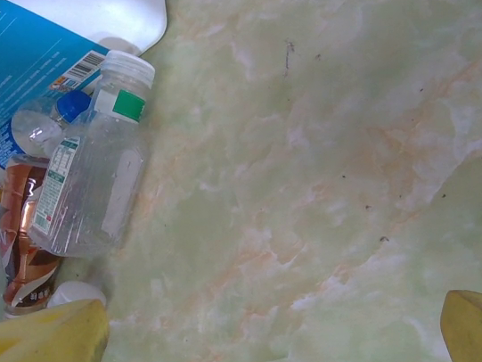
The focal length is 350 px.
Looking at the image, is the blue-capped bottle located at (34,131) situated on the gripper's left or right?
left
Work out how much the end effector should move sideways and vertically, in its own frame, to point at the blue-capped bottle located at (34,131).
left by 22.5 cm, down by 2.7 cm
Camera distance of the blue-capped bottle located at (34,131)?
32.8 cm
